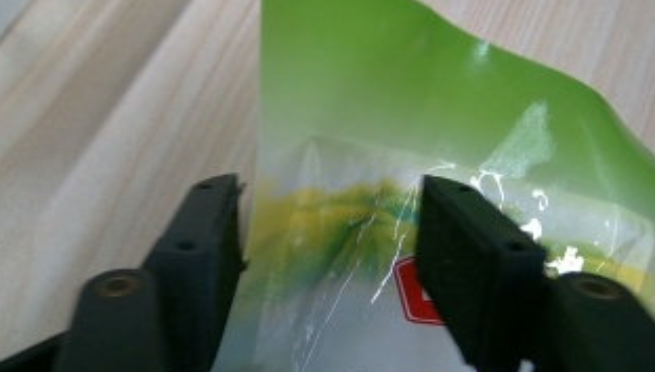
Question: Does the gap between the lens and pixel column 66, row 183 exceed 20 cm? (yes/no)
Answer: no

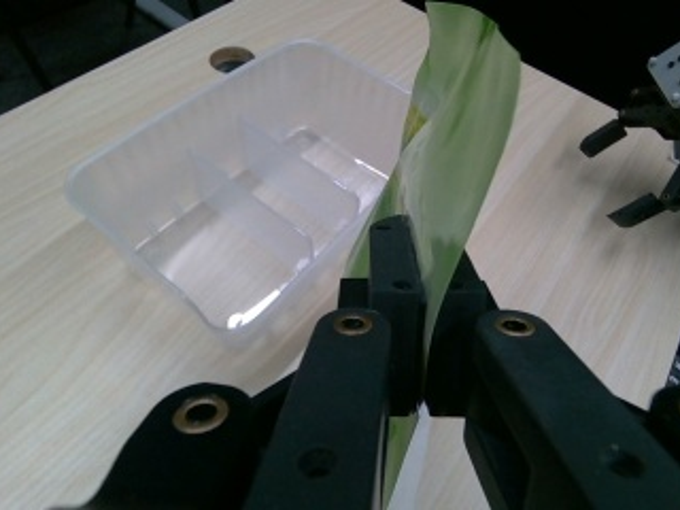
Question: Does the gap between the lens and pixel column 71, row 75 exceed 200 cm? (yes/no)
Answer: no

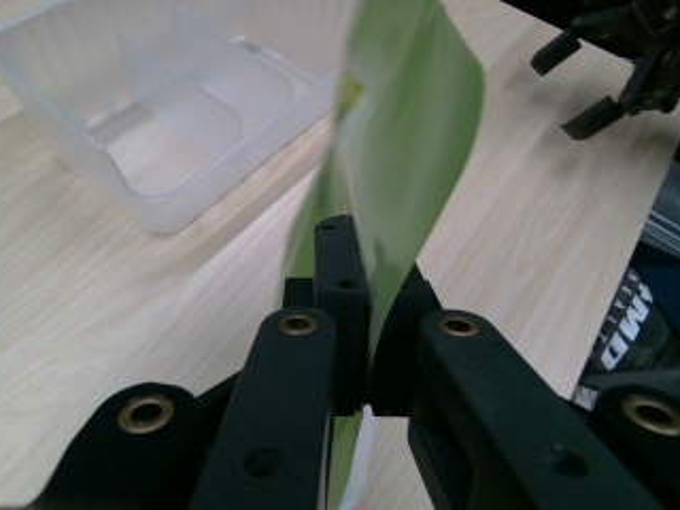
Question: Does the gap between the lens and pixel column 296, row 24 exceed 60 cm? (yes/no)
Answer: no

